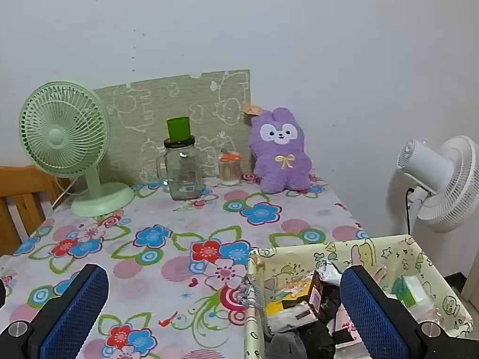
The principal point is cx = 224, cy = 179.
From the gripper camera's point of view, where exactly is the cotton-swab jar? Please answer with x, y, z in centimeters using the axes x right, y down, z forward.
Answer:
(1.6, -4.3, 71.5)
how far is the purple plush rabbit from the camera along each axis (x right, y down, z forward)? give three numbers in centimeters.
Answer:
(13.5, -8.0, 65.6)
